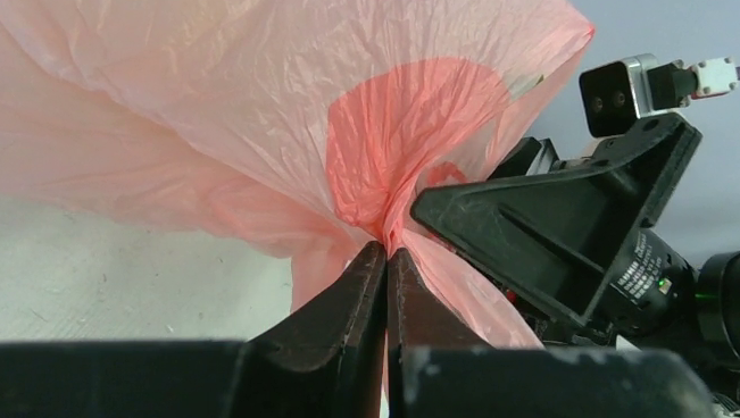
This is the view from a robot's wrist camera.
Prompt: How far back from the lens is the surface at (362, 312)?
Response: Roughly 9.3 centimeters

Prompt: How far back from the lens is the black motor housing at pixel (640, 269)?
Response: Roughly 23.4 centimeters

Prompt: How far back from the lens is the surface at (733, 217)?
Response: Roughly 66.6 centimeters

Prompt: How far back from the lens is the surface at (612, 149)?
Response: Roughly 21.2 centimeters

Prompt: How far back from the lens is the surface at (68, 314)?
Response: Roughly 28.3 centimeters

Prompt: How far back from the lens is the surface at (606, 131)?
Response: Roughly 28.5 centimeters

